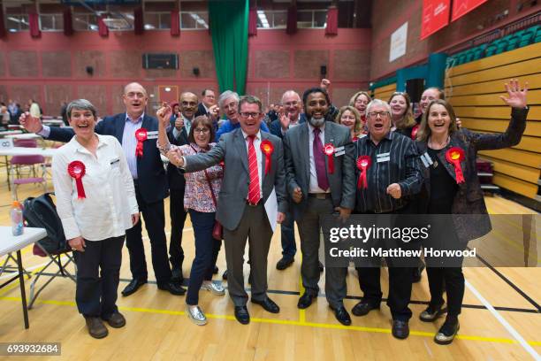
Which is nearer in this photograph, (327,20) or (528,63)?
(528,63)

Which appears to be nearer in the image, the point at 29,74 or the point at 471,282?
the point at 471,282

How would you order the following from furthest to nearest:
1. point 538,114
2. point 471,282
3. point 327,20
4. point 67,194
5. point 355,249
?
point 327,20, point 538,114, point 471,282, point 355,249, point 67,194

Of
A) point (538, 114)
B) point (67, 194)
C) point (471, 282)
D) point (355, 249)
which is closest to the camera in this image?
point (67, 194)

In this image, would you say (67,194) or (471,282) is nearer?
(67,194)

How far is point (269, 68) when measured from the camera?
48.8 ft

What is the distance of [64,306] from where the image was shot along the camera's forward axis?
111 inches

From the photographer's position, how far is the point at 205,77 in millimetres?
15312

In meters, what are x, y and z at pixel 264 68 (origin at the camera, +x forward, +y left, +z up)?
(14.88, 0.25, 4.94)

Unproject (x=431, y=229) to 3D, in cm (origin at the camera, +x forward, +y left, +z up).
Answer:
(232, -111, -34)

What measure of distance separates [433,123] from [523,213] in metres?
4.23

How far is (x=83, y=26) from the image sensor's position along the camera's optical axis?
51.5 ft

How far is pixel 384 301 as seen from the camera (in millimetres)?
2984

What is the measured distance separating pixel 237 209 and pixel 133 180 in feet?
2.93

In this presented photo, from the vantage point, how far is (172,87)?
15.5 m

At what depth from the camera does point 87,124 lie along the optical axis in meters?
2.25

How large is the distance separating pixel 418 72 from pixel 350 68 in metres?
6.10

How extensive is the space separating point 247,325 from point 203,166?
127cm

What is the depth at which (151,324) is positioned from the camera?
8.53ft

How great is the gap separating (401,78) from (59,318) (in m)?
10.1

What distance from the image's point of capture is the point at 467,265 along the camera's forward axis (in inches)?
146

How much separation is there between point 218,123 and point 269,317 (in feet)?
9.18

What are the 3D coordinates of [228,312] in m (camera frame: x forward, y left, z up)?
(2.77, 0.34, -1.08)
